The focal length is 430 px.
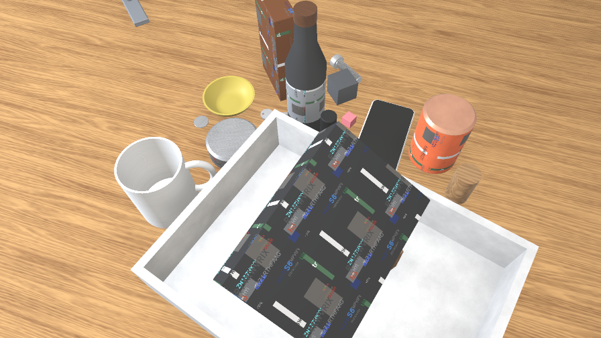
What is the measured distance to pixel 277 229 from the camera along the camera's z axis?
0.453 meters

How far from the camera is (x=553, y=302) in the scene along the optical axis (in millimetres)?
562

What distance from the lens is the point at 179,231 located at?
553 millimetres

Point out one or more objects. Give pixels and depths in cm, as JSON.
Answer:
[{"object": "box", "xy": [325, 239], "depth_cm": 47.0}, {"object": "bottle", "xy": [306, 68], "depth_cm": 58.3}, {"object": "cube", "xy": [349, 119], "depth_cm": 70.7}, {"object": "can", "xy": [227, 139], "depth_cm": 66.8}]

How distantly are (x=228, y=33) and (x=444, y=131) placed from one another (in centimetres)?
48.5

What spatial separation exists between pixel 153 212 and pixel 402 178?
0.333m

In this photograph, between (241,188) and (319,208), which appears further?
(241,188)

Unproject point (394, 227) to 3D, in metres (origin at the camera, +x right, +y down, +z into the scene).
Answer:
(0.110, 0.069, 0.501)

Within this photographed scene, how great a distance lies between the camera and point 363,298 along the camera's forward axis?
476 millimetres

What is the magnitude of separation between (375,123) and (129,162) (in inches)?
15.32

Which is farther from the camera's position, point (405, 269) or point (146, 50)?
point (146, 50)

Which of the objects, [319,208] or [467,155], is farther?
[467,155]

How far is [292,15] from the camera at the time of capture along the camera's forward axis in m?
0.614

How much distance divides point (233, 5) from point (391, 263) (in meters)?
0.652

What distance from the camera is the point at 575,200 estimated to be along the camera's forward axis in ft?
2.100

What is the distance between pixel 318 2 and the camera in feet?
2.933

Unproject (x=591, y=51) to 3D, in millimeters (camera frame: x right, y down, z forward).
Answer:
(548, -220, 804)

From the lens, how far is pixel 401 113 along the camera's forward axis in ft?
2.372
